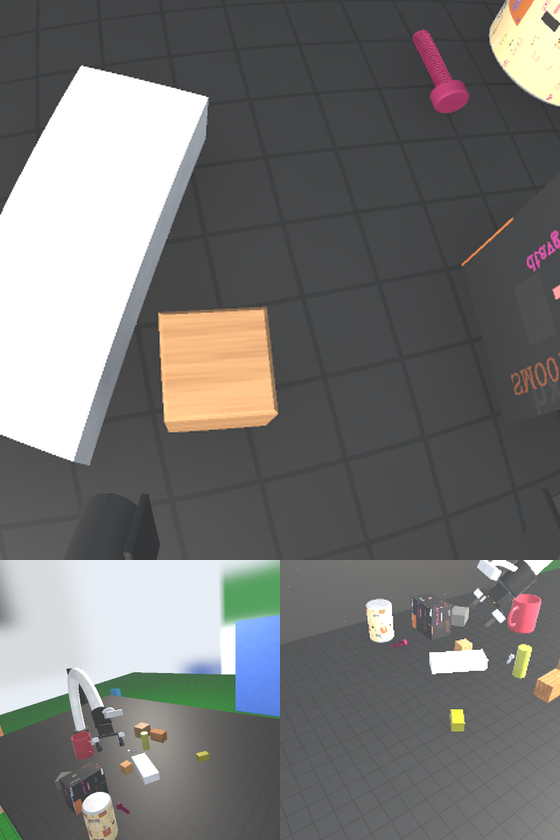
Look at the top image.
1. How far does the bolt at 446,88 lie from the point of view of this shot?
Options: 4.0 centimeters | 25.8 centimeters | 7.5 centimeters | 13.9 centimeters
25.8 centimeters
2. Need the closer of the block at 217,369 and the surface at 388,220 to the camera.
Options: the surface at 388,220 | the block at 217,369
the block at 217,369
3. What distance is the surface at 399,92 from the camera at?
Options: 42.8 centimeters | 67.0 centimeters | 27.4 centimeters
27.4 centimeters
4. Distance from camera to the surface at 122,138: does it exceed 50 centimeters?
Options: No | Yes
No
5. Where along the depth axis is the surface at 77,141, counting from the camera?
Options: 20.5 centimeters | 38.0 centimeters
20.5 centimeters
